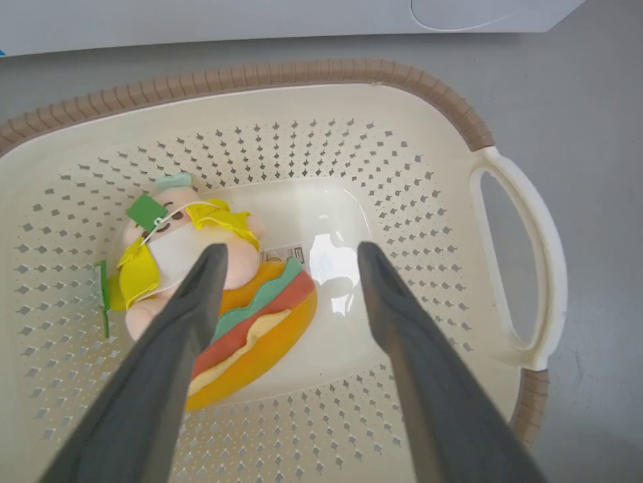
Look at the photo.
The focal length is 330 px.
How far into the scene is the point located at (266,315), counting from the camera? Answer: 8.6 inches
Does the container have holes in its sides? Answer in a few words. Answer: Yes, many small holes.
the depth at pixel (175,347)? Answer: 2.8 inches
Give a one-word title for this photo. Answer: Basket
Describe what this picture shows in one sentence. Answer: Two dark gripper fingers reach over a cream plastic basket holding a toy hot dog and a pale pink doll-like toy with yellow and green parts.
